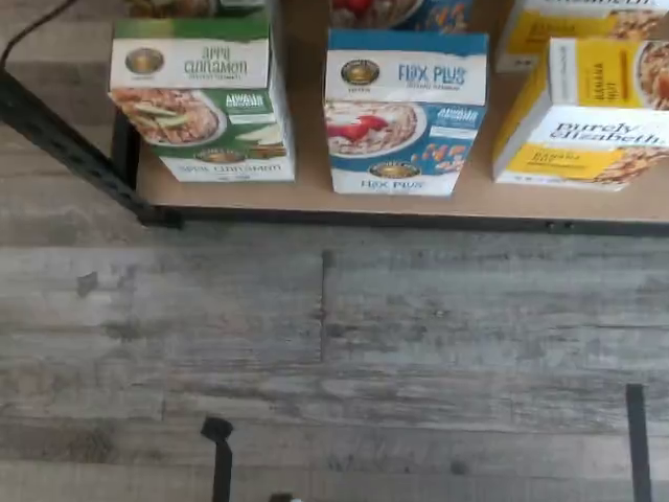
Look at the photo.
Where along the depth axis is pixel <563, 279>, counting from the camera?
Around 73 centimetres.
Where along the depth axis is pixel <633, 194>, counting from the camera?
Around 67 centimetres.
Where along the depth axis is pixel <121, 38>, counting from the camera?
Around 50 centimetres.
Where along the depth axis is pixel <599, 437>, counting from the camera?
Around 69 centimetres.
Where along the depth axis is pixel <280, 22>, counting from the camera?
Around 63 centimetres.
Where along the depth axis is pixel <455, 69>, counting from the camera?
Around 48 centimetres.
